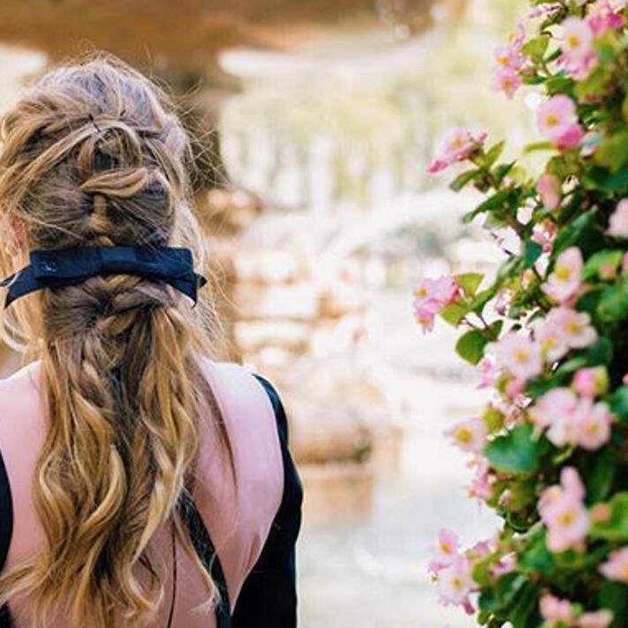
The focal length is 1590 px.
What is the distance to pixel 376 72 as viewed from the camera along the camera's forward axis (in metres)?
8.37

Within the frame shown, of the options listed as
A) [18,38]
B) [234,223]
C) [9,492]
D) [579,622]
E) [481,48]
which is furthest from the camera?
[481,48]

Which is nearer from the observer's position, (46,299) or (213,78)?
(46,299)

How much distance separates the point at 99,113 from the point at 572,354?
2.27 ft

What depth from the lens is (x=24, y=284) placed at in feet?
5.87

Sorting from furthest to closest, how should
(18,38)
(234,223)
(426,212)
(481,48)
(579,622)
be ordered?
1. (481,48)
2. (426,212)
3. (234,223)
4. (18,38)
5. (579,622)

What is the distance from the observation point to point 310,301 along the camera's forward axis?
8.15m

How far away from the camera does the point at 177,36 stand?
21.8 ft

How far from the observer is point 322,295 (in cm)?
841

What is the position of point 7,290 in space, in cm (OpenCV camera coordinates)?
(-35, -3, 182)

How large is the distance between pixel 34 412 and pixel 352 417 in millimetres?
5289

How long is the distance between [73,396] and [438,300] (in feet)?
1.50

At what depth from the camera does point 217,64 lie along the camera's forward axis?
7.21 meters

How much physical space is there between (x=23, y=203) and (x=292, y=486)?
1.69ft

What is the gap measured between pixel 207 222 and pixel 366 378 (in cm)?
187

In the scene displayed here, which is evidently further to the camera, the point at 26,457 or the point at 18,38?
the point at 18,38

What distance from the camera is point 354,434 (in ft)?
23.1

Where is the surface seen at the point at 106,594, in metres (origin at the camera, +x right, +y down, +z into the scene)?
(-0.23, 0.31, 1.78)

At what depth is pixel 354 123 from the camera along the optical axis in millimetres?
33897

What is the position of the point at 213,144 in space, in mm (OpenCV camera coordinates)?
(-436, -738, 6897)

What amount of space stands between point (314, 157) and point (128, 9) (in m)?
32.2

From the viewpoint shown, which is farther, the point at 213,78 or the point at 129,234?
the point at 213,78

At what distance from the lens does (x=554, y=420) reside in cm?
122
